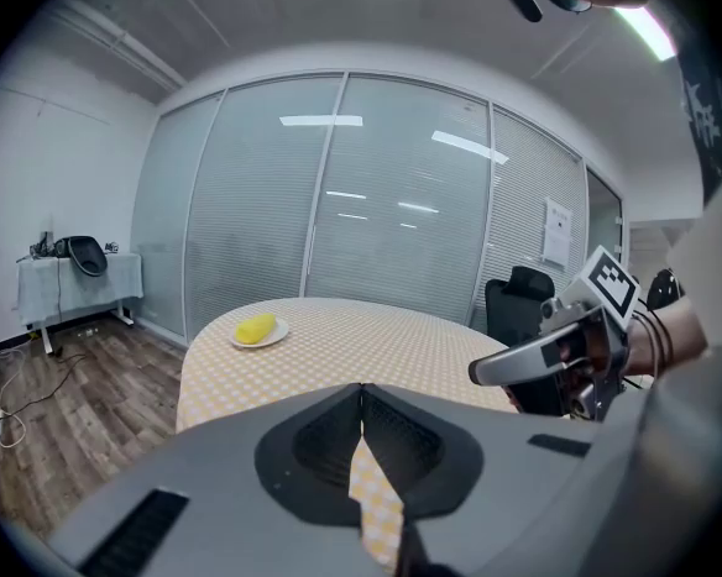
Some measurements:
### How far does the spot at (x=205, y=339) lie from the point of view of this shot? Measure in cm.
31.5 centimetres

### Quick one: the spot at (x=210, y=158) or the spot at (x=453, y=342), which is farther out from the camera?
The spot at (x=210, y=158)

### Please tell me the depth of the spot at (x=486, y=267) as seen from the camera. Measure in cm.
106.3 centimetres

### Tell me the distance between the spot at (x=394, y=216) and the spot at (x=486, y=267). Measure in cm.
66.1 centimetres

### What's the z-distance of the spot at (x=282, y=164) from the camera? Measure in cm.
104.7 centimetres

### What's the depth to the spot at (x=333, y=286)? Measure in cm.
113.4 centimetres

